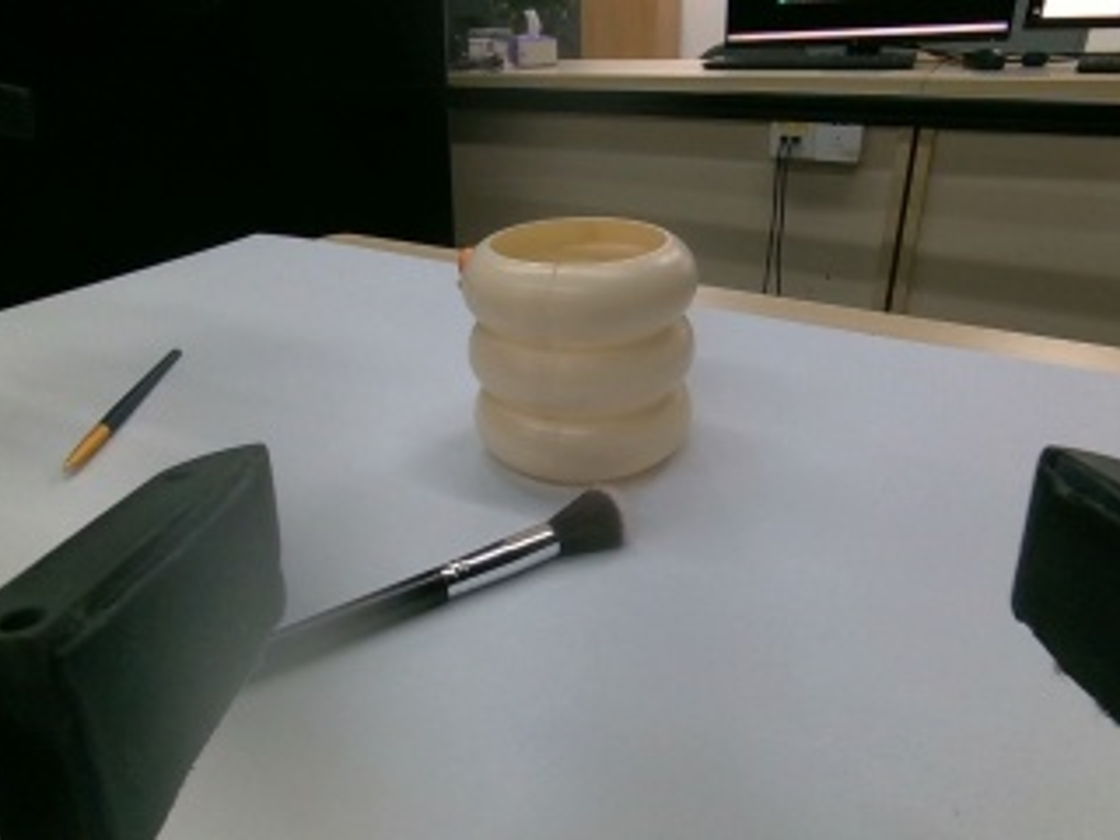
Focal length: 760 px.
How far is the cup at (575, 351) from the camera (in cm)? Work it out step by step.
Actual size ≈ 9.5 cm
Endpoints: (470, 351), (691, 351)
Size in the image = 691 − 470 = 221 px
Distance from the camera = focal length × actual size ÷ size in the image = 760 × 9.5 ÷ 221 = 32.7 cm
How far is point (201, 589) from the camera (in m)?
0.070
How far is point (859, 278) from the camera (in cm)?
157.2
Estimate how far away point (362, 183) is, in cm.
148.7
